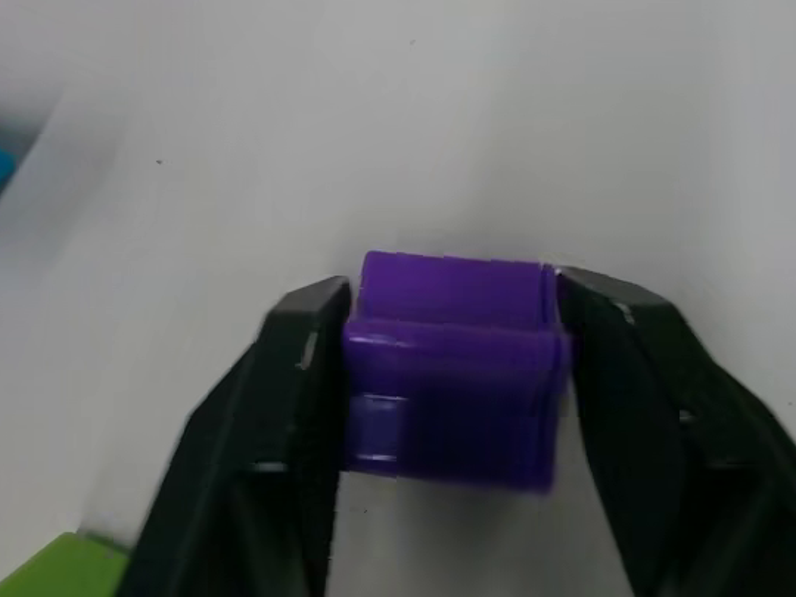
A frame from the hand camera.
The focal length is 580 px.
<question>From where this photo was taken, how far away is the purple block located at (453, 367)?
a) 0.04 m
b) 0.08 m</question>
<answer>b)</answer>
<question>Can you tell whether the purple block located at (453, 367) is broader than 0.07 m?
a) Yes
b) No</question>
<answer>b)</answer>
